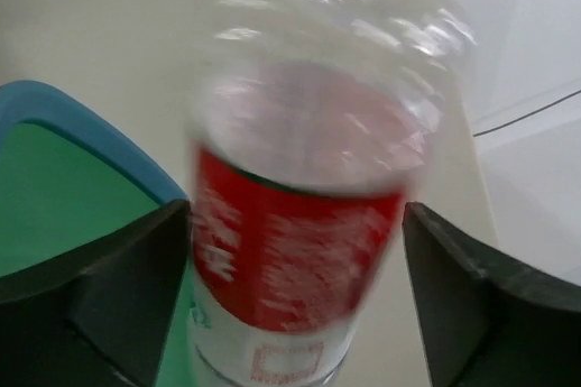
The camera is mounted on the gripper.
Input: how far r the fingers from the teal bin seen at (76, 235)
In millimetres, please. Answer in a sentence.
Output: The Euclidean distance from the gripper fingertips to the teal bin seen at (76, 235) is 226 mm.
